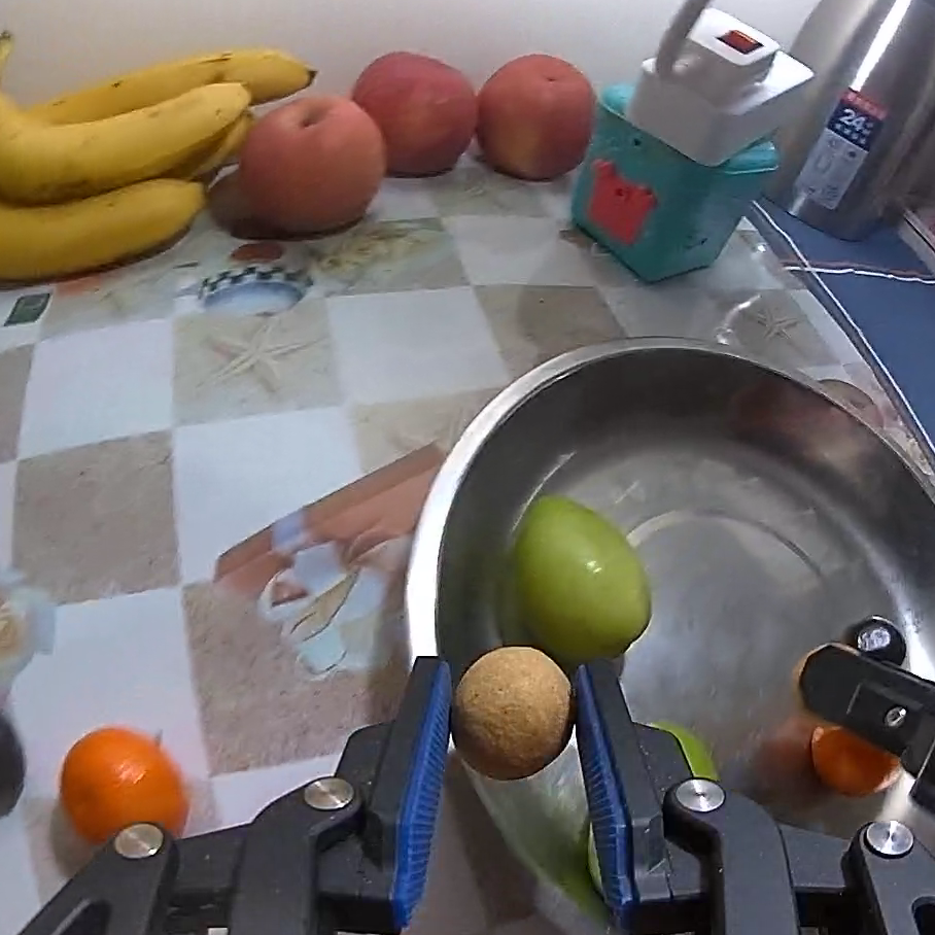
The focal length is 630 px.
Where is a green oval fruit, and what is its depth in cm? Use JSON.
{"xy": [583, 584], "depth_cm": 17.8}
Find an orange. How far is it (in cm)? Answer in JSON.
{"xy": [119, 780], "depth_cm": 12.4}
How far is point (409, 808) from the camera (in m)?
0.080
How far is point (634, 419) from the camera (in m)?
0.243
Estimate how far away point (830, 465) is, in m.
0.253
